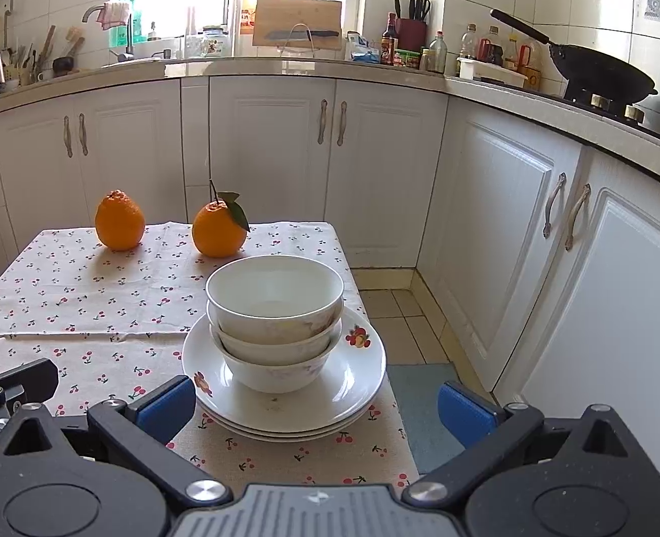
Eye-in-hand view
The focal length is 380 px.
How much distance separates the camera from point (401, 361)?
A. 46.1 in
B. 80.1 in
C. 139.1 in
A
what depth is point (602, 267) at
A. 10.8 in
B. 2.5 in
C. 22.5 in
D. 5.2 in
C
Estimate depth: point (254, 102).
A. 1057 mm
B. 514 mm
A
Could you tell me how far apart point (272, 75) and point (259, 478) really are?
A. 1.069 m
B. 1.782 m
A
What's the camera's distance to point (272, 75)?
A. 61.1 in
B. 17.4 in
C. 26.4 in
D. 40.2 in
D
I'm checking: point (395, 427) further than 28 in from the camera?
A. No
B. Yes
A
